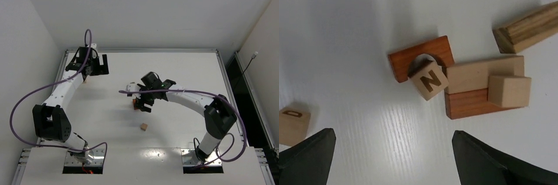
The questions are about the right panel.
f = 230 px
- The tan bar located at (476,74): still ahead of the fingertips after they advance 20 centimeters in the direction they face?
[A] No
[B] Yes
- [A] No
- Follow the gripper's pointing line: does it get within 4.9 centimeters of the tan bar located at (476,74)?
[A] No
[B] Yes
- [A] No
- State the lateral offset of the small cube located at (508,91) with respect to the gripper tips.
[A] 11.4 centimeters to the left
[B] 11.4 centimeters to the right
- [B] 11.4 centimeters to the right
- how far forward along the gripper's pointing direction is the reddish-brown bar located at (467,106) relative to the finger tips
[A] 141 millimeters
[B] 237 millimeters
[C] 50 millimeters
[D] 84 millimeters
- [D] 84 millimeters
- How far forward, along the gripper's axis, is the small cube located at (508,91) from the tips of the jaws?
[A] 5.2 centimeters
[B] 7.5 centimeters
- [B] 7.5 centimeters
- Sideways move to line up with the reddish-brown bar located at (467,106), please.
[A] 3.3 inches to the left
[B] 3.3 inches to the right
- [B] 3.3 inches to the right
